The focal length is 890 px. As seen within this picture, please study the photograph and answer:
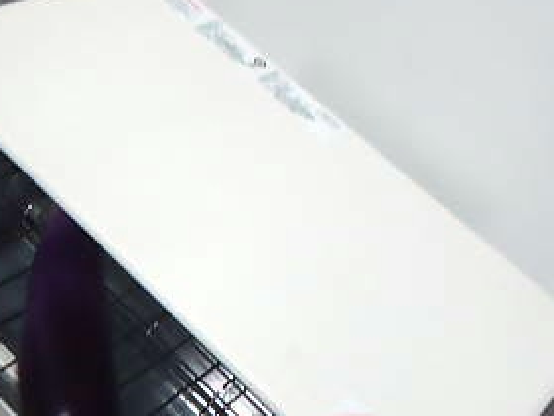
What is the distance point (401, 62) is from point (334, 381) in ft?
1.521

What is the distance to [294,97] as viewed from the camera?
1.791 ft

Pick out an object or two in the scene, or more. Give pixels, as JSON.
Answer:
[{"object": "eggplant", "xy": [69, 344]}]

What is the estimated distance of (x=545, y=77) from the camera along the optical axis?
0.730 metres

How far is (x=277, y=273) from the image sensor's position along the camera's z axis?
1.416ft

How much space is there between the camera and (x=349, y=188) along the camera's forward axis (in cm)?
50.4

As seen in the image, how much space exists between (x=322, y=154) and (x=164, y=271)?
14.9cm

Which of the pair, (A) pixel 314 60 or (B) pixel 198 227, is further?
(A) pixel 314 60

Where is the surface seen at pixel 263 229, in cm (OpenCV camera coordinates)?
(-0.7, 1.1, 45.0)

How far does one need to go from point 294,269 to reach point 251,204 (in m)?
0.045

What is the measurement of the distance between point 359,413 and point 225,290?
8.2 cm

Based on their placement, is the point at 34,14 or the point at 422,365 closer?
the point at 422,365

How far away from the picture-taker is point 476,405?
42.3cm

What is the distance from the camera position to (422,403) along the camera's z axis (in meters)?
0.410

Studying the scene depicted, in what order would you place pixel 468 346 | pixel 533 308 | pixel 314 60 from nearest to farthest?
pixel 468 346
pixel 533 308
pixel 314 60

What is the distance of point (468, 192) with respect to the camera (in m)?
0.808

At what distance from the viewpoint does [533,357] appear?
0.464m

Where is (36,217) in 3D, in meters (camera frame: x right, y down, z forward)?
(-0.166, 0.007, 0.607)
